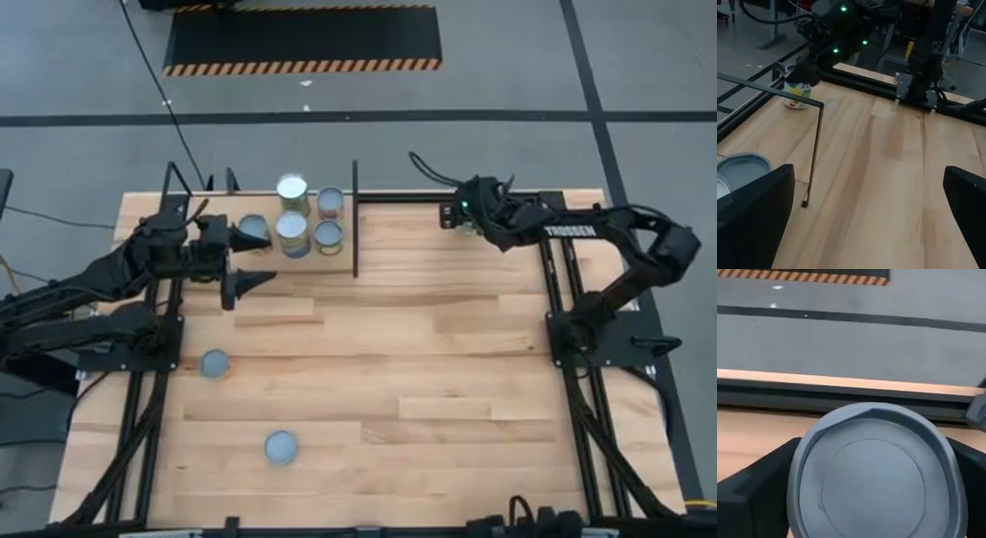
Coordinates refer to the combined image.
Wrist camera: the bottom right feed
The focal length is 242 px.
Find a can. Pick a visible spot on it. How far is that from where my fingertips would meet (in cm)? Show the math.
Where the fingertips would meet: pixel (874, 446), depth ≈ 10.9 cm
Can: pixel (875, 474), depth ≈ 8.7 cm
Ahead = object depth − fingertip depth = 8.7 − 10.9 = -2.2 cm
Right of the fingertips ≈ -0.2 cm
Down from the fingertips ≈ 0.7 cm
Straight-line distance = √(ahead² + right² + down²) = √((-2.2)² + (-0.2)² + 0.7²) = 2.3 cm
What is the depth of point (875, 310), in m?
1.473
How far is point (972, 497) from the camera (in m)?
0.080
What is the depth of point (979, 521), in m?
0.077
